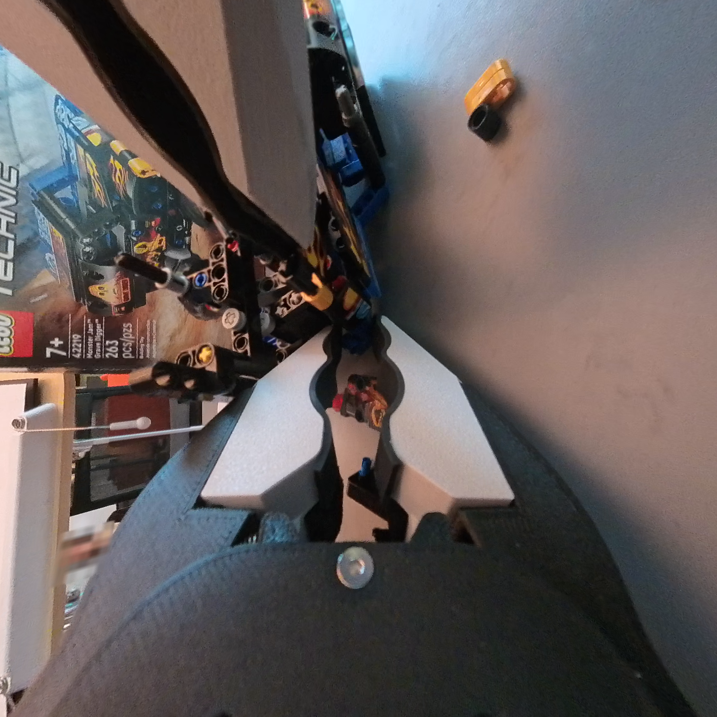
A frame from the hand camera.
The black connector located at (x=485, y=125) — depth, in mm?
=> That's 98 millimeters.
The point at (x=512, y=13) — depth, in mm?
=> That's 97 millimeters.
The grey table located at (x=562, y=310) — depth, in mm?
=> That's 85 millimeters.
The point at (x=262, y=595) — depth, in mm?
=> That's 46 millimeters.
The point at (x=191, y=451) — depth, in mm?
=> That's 73 millimeters.
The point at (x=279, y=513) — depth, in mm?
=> That's 65 millimeters.
